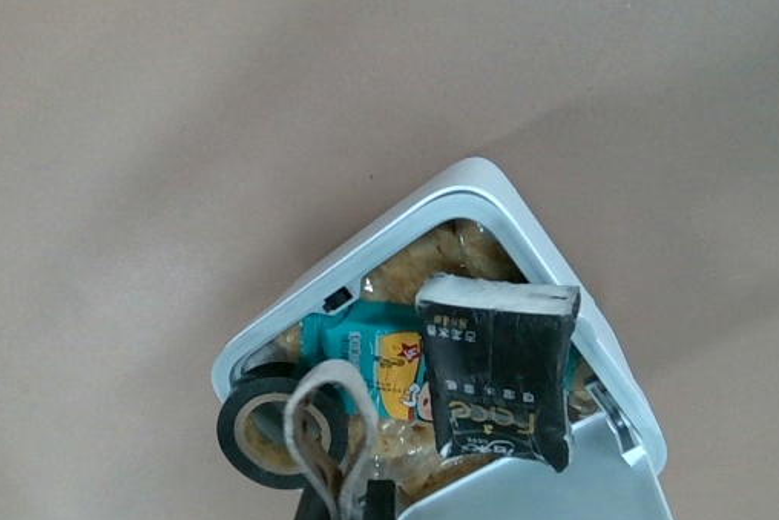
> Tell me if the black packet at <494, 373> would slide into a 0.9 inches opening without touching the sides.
No
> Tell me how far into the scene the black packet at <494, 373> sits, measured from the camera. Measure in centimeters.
20.3 centimeters
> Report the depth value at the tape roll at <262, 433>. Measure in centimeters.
25.8 centimeters
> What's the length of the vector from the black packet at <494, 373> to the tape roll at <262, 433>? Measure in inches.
4.4 inches
